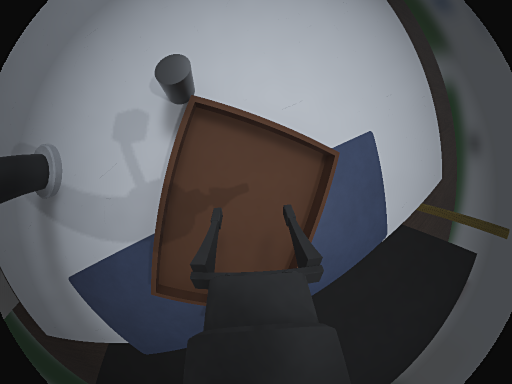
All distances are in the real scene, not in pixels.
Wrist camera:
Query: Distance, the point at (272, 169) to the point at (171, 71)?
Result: 0.18 m
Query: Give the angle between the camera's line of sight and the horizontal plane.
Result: 73 deg
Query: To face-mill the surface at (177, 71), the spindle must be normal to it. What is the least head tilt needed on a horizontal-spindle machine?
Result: 90 deg
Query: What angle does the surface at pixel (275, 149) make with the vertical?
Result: 90 deg
